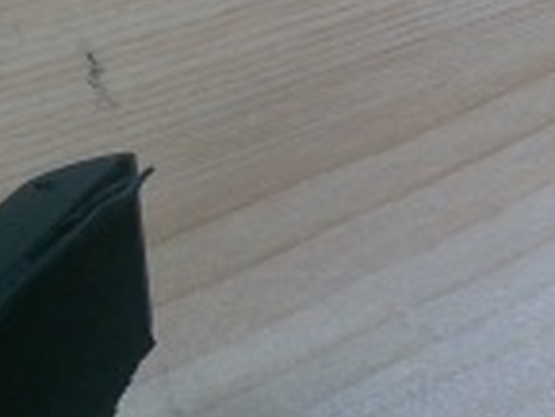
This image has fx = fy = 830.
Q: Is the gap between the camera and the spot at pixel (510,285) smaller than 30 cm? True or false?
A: True
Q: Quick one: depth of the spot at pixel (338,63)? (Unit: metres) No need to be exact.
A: I'd estimate 0.16 m.
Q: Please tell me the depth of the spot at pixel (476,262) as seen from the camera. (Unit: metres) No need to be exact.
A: Roughly 0.14 m from the viewpoint.
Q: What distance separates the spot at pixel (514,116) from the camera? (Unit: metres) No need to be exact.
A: It's about 0.15 m away.
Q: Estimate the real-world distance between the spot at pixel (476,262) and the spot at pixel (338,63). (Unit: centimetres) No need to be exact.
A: It's about 5 cm.
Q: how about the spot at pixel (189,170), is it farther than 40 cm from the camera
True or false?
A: False
